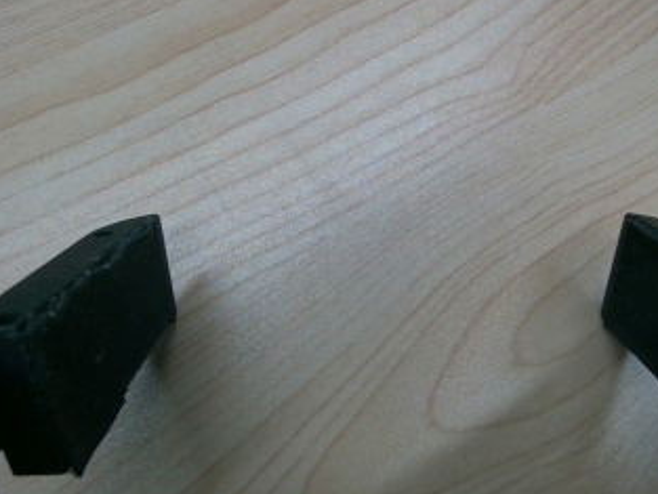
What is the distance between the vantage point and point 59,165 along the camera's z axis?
112 mm

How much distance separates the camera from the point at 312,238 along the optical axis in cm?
10.2

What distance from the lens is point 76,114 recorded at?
0.384ft

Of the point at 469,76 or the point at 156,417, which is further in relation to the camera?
the point at 469,76

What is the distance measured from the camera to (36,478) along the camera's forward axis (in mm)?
79

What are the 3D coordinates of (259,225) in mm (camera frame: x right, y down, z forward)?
(-15, -5, 104)

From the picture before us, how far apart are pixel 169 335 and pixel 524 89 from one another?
4.13 inches

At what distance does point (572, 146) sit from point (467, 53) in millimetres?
38

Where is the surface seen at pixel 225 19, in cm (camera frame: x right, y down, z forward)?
(-2.9, -6.4, 12.8)

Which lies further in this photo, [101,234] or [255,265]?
[255,265]

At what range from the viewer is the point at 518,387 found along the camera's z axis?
8.9cm

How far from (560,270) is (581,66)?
0.061m

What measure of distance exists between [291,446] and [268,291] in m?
0.031

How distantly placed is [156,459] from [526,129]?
0.361ft

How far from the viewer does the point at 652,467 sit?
82 mm

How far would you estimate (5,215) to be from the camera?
0.107m

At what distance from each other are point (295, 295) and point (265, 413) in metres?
0.024

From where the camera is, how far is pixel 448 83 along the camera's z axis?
0.385 feet

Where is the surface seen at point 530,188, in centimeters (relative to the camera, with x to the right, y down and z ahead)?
(4.8, -1.4, 10.5)

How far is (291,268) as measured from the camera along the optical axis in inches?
3.93

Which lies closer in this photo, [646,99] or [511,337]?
[511,337]
